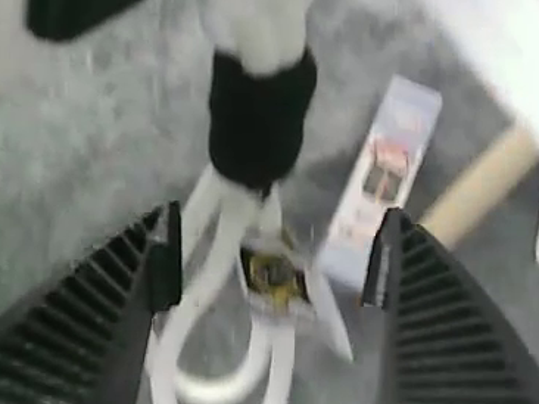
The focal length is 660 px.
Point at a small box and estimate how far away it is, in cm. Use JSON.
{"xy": [380, 162], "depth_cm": 18.4}
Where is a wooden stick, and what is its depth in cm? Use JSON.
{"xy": [485, 183], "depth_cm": 19.0}
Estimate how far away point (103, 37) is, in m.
0.214
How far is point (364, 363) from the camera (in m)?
0.176
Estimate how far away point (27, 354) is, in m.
0.091
